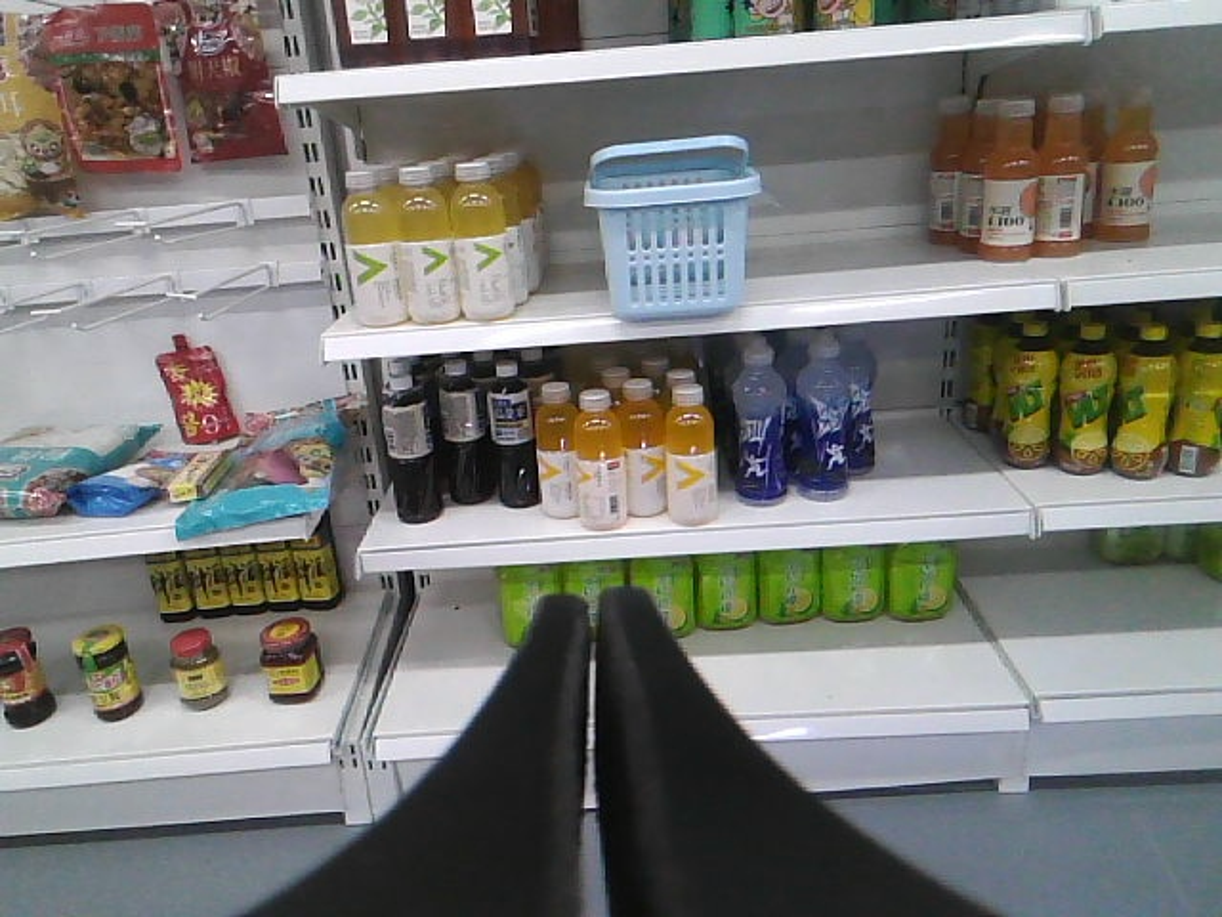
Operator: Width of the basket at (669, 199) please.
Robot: approximately 16.2 centimeters
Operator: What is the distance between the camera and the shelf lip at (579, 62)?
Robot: approximately 102.1 centimeters
